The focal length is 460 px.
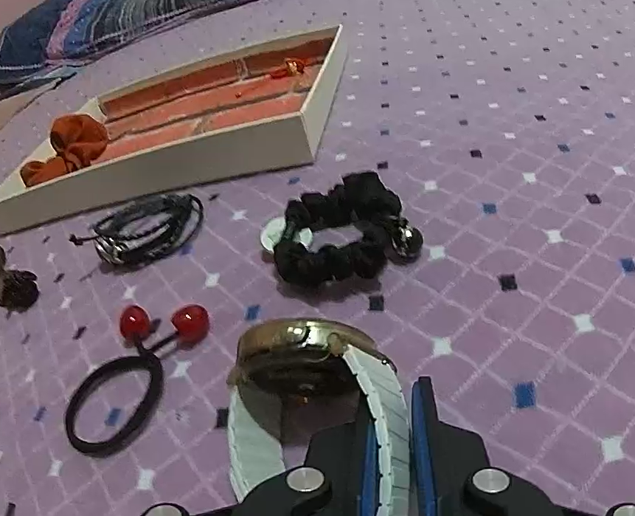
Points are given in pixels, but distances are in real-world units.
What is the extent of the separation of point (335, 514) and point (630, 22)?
0.596 metres

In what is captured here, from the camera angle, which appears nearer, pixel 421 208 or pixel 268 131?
pixel 421 208

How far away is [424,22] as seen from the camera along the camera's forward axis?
1.635ft

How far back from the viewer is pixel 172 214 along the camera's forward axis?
278 mm

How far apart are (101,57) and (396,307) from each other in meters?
1.309

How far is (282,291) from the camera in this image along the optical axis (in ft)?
0.657

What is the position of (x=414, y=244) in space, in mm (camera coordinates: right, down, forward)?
(41, -6, 190)

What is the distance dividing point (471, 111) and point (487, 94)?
34 mm

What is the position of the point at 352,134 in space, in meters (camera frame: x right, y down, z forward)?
(0.023, -0.084, 0.303)

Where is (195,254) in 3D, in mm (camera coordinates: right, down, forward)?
(-66, -2, 240)

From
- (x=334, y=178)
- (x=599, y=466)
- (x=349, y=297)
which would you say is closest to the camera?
(x=599, y=466)

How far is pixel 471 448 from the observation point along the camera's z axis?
0.264ft

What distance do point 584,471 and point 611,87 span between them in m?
0.304

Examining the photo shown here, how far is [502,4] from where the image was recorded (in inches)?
20.34

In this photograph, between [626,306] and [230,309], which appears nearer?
[626,306]

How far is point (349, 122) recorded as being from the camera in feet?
1.049

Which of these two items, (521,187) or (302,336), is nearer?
(302,336)

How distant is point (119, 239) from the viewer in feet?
0.817

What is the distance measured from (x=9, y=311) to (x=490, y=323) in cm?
29.7

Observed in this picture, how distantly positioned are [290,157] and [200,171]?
0.063 meters

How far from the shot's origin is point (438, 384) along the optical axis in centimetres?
14.5

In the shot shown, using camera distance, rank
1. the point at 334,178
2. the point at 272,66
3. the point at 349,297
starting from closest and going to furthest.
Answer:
the point at 349,297 → the point at 334,178 → the point at 272,66

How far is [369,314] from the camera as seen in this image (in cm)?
17.8
